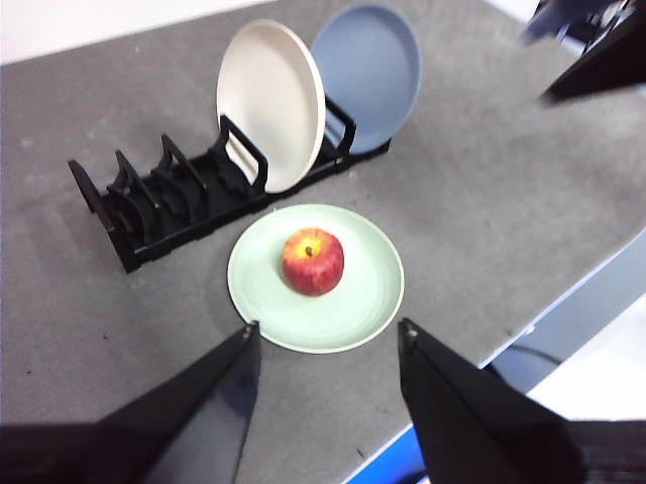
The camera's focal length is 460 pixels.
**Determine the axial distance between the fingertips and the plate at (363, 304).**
35.1 cm.

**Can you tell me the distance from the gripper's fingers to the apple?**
34.9 cm.

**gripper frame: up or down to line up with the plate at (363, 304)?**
Down.

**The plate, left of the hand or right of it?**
Right.

